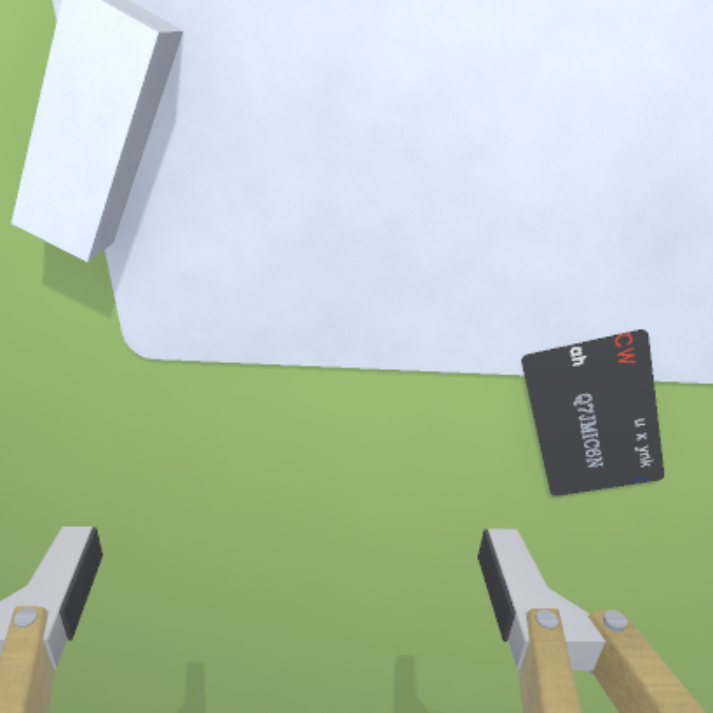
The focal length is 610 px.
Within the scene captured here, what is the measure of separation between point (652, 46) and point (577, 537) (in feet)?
0.78

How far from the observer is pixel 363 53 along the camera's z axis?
23.3 centimetres

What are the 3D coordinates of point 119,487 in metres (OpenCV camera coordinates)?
(-0.142, 0.078, 0.354)

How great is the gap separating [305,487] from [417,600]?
10.7 cm

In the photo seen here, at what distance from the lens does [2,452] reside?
0.35 m

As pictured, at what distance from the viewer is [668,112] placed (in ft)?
0.77

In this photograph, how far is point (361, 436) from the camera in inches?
12.62

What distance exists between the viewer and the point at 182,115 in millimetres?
248

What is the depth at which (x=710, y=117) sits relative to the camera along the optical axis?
0.23m

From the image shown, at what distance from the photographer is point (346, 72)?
23.6 centimetres

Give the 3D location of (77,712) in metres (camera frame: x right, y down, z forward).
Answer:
(-0.227, 0.289, 0.477)

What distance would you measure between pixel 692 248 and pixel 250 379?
0.20m

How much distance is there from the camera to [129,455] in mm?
341

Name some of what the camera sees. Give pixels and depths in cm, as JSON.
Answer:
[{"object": "card", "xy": [597, 414], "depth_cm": 29.8}, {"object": "block", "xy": [93, 117], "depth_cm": 22.6}]

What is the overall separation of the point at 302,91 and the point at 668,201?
0.493 ft
